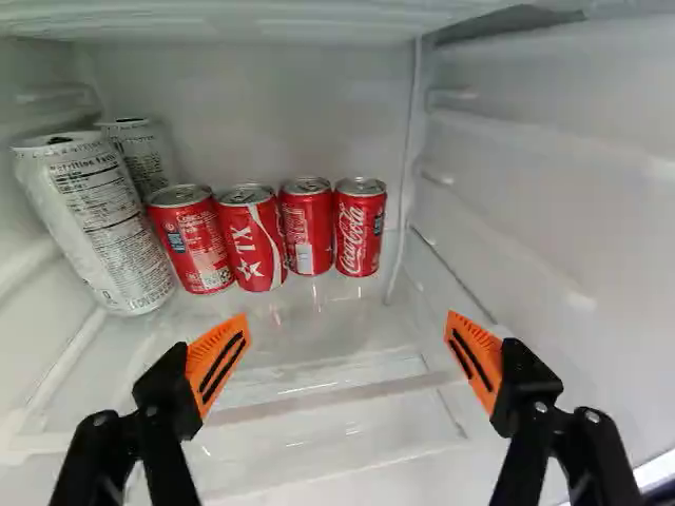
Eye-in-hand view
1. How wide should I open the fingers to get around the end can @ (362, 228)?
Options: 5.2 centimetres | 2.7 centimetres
5.2 centimetres
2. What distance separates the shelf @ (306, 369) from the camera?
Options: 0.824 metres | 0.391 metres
0.391 metres
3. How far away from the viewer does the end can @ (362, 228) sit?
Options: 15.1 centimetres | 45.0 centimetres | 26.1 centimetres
26.1 centimetres
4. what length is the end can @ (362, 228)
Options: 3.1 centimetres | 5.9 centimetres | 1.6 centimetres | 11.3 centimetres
11.3 centimetres
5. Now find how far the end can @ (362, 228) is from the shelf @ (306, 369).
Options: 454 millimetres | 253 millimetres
253 millimetres
